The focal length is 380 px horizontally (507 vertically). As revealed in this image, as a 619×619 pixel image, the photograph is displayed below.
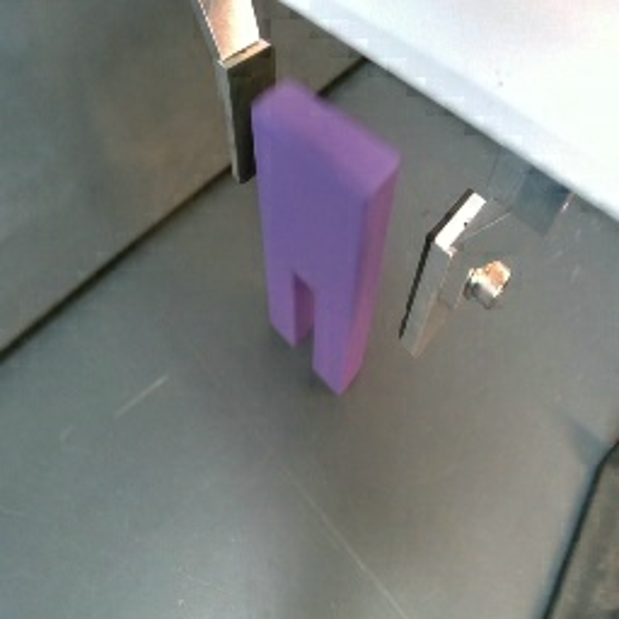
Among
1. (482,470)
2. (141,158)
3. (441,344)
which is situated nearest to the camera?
(482,470)

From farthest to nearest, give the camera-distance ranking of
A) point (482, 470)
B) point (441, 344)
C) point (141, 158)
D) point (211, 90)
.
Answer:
point (211, 90) > point (141, 158) > point (441, 344) > point (482, 470)

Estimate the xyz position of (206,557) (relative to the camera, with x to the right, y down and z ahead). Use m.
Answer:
(-0.041, 0.080, 0.163)

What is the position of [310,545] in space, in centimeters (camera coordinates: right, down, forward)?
(0.4, 7.6, 16.5)

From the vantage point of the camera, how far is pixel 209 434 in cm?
18.7

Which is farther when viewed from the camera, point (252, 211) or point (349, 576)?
point (252, 211)

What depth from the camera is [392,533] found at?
0.547 ft

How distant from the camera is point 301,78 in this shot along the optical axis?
294 millimetres

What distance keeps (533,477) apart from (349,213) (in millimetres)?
136

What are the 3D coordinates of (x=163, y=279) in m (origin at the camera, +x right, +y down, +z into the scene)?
(-0.085, -0.015, 0.231)

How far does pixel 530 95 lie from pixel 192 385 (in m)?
0.176

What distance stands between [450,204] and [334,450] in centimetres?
15.5

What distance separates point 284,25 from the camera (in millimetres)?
283

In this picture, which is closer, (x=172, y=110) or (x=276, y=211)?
(x=276, y=211)

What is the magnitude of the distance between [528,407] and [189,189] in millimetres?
222

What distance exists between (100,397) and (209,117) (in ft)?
0.496

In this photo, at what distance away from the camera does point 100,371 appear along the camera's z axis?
0.203 metres

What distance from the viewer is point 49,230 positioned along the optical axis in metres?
0.209

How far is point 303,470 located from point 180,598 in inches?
2.57

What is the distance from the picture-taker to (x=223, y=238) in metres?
0.245

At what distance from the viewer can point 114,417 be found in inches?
7.54

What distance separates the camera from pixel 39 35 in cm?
20.2

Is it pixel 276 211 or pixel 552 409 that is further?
pixel 552 409
